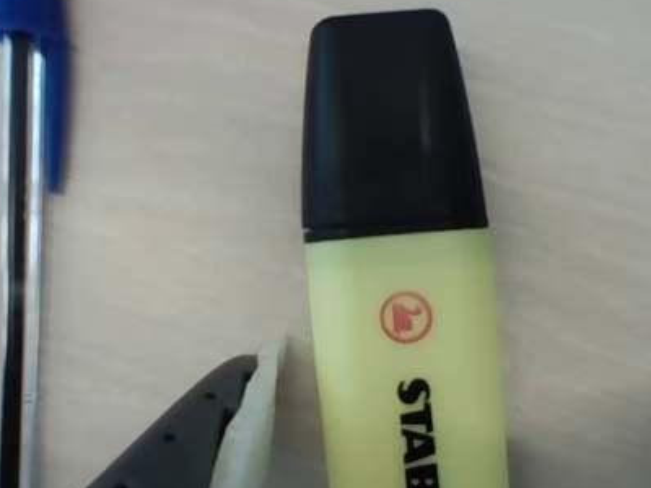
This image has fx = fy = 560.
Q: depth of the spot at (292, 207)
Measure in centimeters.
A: About 11.8 centimeters
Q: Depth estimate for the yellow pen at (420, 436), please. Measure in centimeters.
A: About 9.8 centimeters
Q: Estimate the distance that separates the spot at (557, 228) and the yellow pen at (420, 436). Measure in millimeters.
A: About 50 millimeters
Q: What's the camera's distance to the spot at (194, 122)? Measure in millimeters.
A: About 119 millimeters
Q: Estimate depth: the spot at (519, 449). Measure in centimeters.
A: About 11.6 centimeters
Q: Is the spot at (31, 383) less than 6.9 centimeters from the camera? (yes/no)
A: No
